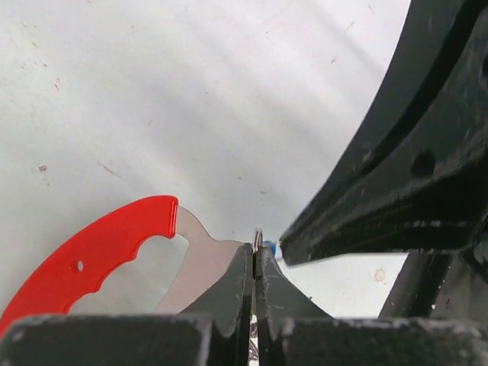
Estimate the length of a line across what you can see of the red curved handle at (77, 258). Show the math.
True size ~ 2.8 cm
Opposite edges: (65, 242), (99, 289)
Size in pixels = sqrt((99 - 65)**2 + (289 - 242)**2) = 58 px
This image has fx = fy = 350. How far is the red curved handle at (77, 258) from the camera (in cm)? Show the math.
Distance from the camera = focal length * true size / size in pixels = 350 * 2.8 / 58 = 16.9 cm
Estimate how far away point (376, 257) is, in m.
0.297
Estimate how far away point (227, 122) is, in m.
0.272
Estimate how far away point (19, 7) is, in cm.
23.1
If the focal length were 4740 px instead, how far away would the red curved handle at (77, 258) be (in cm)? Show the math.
Distance from the camera = focal length * true size / size in pixels = 4740 * 2.8 / 58 = 228.8 cm
